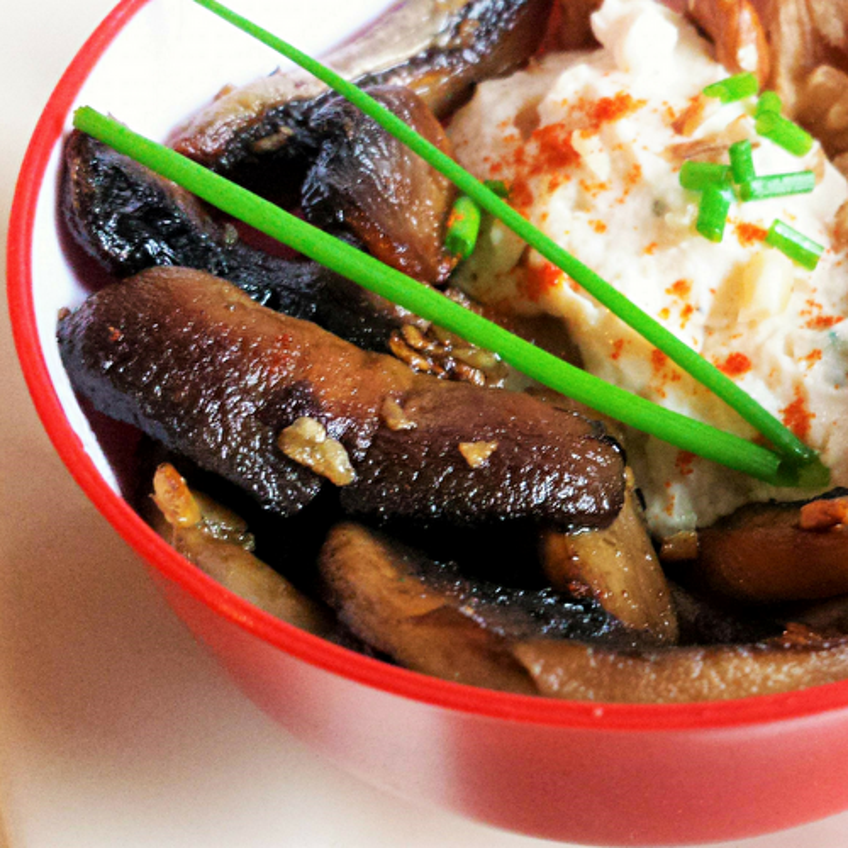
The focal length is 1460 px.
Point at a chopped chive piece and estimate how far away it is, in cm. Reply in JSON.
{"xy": [777, 185], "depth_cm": 18.1}
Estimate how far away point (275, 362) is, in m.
0.151
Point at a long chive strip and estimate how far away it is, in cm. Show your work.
Location: (450, 311)
Endpoints: (73, 122), (821, 484)
Size in the image = √((821 − 73)² + (484 − 122)²) = 831 px
Physical size ≈ 8.8 cm
Distance = focal length × physical size ÷ size in the image = 1460 × 8.8 ÷ 831 = 15.5 cm
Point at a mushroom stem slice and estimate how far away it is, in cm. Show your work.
Location: (228, 553)
Endpoints: (153, 485), (326, 636)
Size in the image = √((326 − 153)² + (636 − 485)²) = 230 px
Physical size ≈ 2.3 cm
Distance = focal length × physical size ÷ size in the image = 1460 × 2.3 ÷ 230 = 14.6 cm
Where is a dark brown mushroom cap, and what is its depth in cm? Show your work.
Location: (334, 385)
Endpoints: (60, 329), (619, 497)
Size in the image = √((619 − 60)² + (497 − 329)²) = 584 px
Physical size ≈ 6.0 cm
Distance = focal length × physical size ÷ size in the image = 1460 × 6.0 ÷ 584 = 15.0 cm
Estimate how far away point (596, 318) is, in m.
0.177
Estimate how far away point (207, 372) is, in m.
0.149
